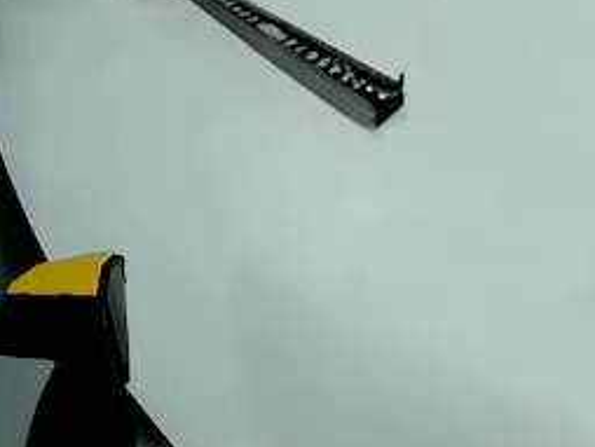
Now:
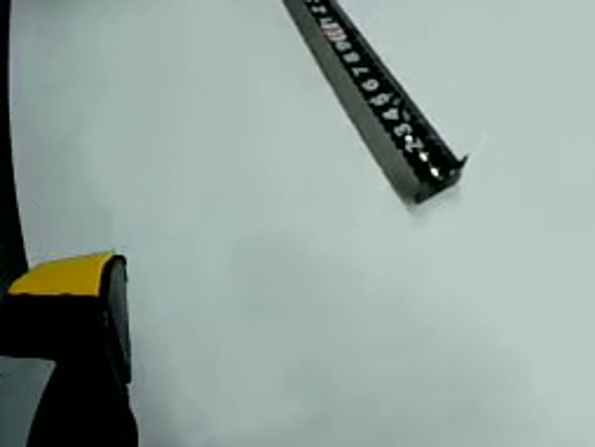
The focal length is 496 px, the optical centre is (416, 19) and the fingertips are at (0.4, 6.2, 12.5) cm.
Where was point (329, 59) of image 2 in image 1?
[276, 53]
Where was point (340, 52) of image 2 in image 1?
[281, 42]
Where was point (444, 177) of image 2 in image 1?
[391, 99]
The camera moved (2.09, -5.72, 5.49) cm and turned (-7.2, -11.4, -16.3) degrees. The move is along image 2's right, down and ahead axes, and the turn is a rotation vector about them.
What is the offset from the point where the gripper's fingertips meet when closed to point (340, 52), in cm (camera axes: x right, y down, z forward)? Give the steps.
Match in image 1: (281, 42)
Lens distortion: small
Corrected for the turn = (281, 42) rotated by (7.2, 11.4, 16.3) degrees = (389, -44)
Disparity in y = -44 − 52 = -96 px
Pixels from centre = -44 − 19 = -63 px
Depth = (focal length × move down − pixels from centre × move ahead) ÷ disparity = (496 × (-5.72) − (-63) × 5.49) ÷ (-96) = (-2837.12 − (-345.87)) ÷ (-96) = -2491.25 ÷ (-96) = 26.0 cm
Right of the camera = (x − centre x) × depth ÷ focal length = (340 − 416) × 26.0 ÷ 496 = -4.0 cm
Down from the camera = (y − centre y) × depth ÷ focal length = (52 − 19) × 26.0 ÷ 496 = 1.7 cm
From the fingertips = (right, down, depth) − fingertips = (-4.0, 1.7, 26.0) − (0.4, 6.2, 12.5) = (-4.4, -4.5, 13.5) cm
Would the fingertips close on that exact spot? no
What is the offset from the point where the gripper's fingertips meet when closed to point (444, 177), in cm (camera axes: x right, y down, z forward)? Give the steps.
Match in image 1: (391, 99)
Lens distortion: small
Corrected for the turn = (391, 99) rotated by (7.2, 11.4, 16.3) degrees = (476, 41)
Disparity in y = 41 − 177 = -136 px
Pixels from centre = 41 − 19 = 22 px
Depth = (focal length × move down − pixels from centre × move ahead) ÷ disparity = (496 × (-5.72) − 22 × 5.49) ÷ (-136) = (-2837.12 − 120.78) ÷ (-136) = -2957.9 ÷ (-136) = 21.7 cm
Right of the camera ≈ 1.3 cm
Down from the camera ≈ 7.2 cm
From the fingertips = (right, down, depth) − fingertips = (1.3, 7.2, 21.7) − (0.4, 6.2, 12.5) = (0.9, 1.0, 9.2) cm
Would the fingertips close on that exact spot? no
